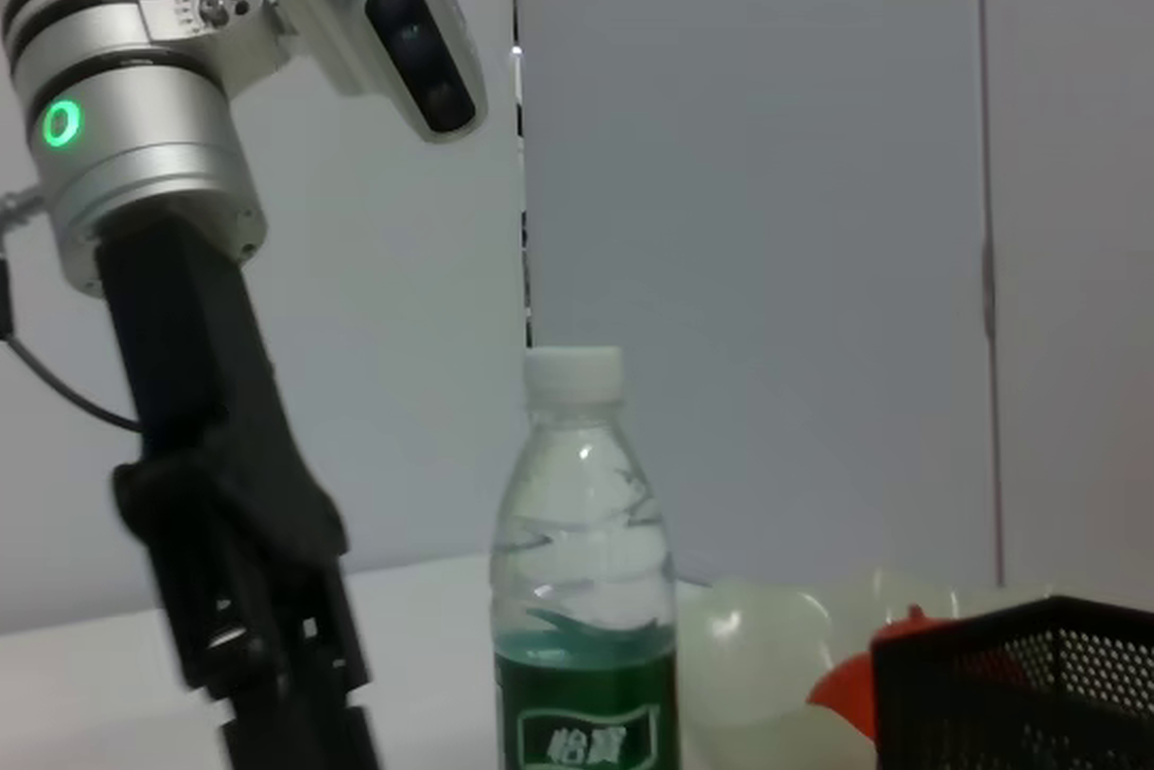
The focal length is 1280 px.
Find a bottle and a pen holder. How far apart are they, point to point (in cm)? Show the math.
Bottle: pixel (586, 652), depth ~ 38.8 cm
Pen holder: pixel (1027, 715), depth ~ 27.1 cm
Offset in the image plane ~ 8.5 cm
Depth offset = 38.8 - 27.1 = 11.7 cm
Straight-line distance = sqrt(offset in the image plane**2 + depth offset**2) = sqrt(8.5**2 + 11.7**2) = 14.5 cm
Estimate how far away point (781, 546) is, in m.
0.777
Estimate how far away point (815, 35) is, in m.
0.729
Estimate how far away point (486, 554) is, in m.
0.958
